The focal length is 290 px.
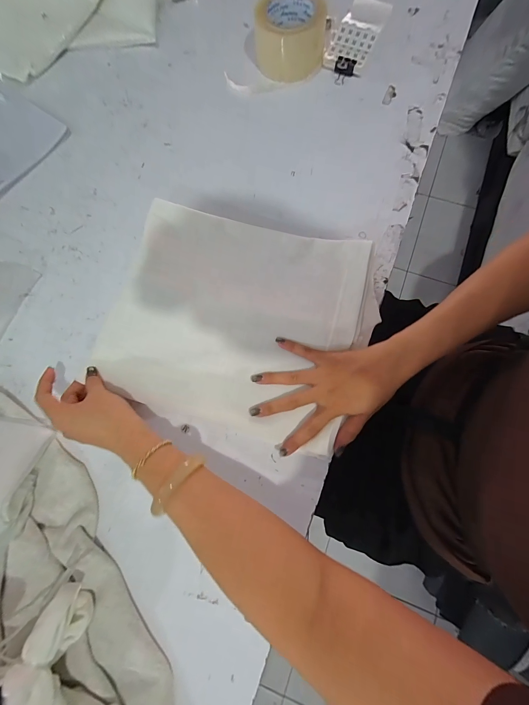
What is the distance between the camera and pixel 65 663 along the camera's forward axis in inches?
12.11

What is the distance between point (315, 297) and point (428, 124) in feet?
1.201

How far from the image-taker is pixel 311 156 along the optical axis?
1.511 feet

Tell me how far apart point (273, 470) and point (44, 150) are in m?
0.615

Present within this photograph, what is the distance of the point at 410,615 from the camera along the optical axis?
7.99 inches

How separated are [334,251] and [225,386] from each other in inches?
9.13

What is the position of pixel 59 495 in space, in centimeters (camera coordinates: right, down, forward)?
(-25.1, 17.5, 35.5)

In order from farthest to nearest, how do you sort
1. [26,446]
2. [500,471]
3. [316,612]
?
[26,446]
[500,471]
[316,612]

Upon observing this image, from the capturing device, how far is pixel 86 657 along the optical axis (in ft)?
1.026

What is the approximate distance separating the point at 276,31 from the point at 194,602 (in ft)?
2.558

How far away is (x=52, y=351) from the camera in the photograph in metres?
0.404

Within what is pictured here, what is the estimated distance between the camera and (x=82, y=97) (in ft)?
1.610

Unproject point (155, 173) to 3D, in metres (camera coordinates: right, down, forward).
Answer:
(-0.173, -0.285, 0.460)

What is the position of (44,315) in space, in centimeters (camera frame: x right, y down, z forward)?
(-31.7, -5.4, 41.9)

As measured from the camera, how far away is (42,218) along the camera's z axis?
44.9 centimetres

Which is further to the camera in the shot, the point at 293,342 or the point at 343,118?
the point at 343,118

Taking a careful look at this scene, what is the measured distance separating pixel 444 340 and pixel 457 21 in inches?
24.32

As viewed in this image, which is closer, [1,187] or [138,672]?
[138,672]

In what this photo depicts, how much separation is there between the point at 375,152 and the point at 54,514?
0.678 metres

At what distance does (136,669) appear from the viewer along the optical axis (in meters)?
0.309

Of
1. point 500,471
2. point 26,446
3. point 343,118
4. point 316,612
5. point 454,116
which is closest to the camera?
point 316,612

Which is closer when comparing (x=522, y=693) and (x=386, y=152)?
(x=522, y=693)

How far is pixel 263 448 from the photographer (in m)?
0.365
